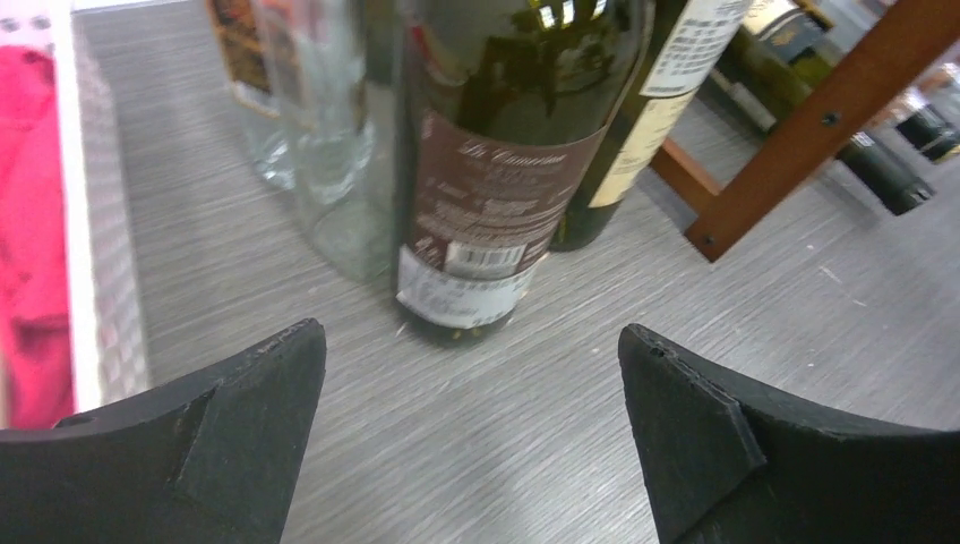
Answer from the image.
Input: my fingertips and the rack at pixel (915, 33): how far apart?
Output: 22.9 cm
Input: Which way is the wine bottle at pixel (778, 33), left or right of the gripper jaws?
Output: Right
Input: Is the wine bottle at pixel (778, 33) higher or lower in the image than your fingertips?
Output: Higher
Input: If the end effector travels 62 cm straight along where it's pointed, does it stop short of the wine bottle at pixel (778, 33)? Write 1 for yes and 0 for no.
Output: 0
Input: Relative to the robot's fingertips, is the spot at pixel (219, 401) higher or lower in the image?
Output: Lower
